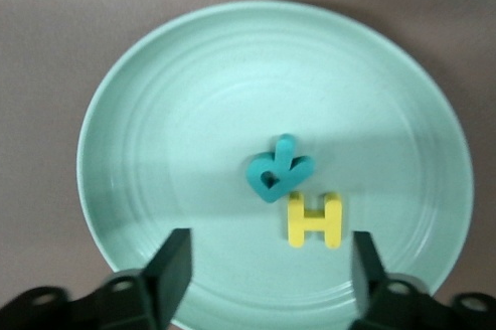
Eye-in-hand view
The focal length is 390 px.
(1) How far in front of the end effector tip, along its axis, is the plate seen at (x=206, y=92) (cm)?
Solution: 4.3 cm
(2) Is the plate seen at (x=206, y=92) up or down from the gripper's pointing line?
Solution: up
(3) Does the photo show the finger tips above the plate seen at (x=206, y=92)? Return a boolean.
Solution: false
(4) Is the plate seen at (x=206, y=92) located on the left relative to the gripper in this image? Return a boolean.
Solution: true
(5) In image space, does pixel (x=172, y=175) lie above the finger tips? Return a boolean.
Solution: true
